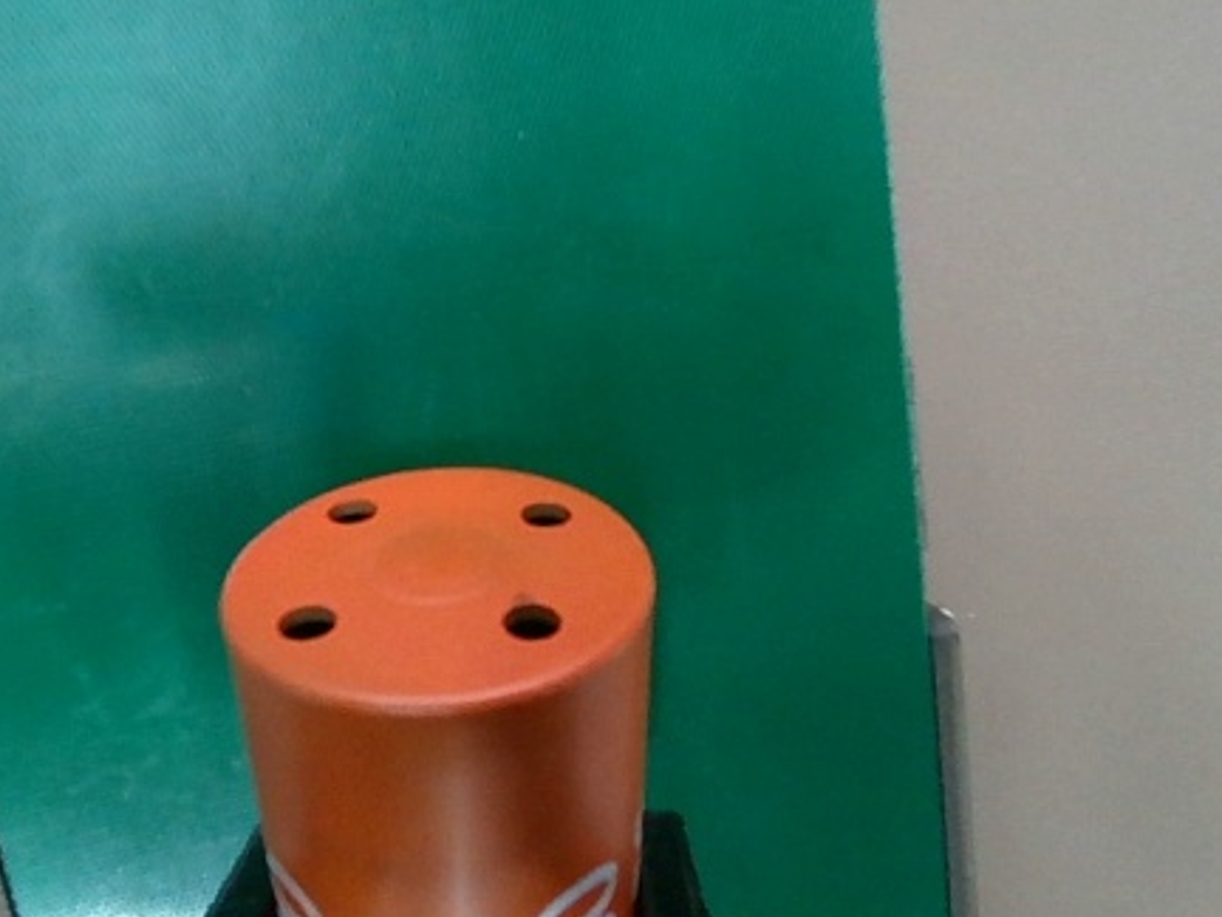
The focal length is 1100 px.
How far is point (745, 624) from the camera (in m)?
0.175
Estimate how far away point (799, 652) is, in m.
0.178
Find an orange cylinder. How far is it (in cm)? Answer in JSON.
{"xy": [434, 629], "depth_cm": 10.4}
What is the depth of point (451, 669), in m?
0.099
